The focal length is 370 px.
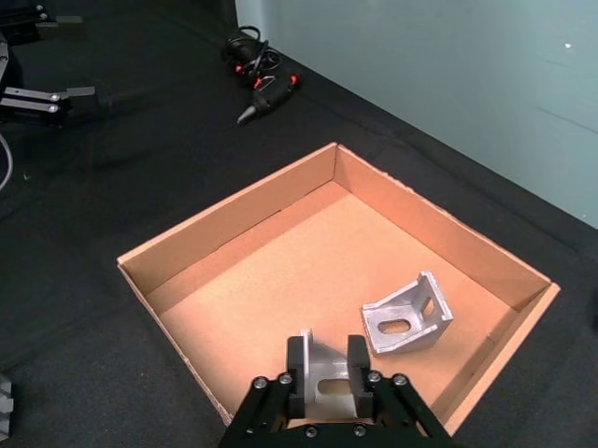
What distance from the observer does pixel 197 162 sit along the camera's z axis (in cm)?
36.5

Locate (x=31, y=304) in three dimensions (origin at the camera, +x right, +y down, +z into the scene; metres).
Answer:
(-0.186, 0.056, 0.254)

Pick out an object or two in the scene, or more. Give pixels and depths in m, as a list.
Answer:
- box floor (279, 280): 0.272 m

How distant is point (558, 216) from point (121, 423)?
375mm

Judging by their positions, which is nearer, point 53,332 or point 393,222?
point 53,332

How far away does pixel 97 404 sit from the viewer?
0.695 ft

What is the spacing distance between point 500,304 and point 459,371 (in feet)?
0.22

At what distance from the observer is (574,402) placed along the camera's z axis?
22.2 centimetres

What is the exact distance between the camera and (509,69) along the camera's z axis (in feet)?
1.84

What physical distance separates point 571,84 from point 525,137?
0.325 feet

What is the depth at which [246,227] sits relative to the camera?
30.1cm

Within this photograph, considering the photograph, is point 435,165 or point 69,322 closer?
point 69,322

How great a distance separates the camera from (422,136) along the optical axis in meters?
0.40

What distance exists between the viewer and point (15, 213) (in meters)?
0.31

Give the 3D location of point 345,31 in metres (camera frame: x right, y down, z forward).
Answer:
(0.101, -0.415, 0.784)

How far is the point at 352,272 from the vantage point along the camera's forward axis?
0.917 feet

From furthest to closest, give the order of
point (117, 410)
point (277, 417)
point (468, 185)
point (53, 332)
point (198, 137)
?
point (198, 137), point (468, 185), point (53, 332), point (117, 410), point (277, 417)

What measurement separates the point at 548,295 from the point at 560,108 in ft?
1.43
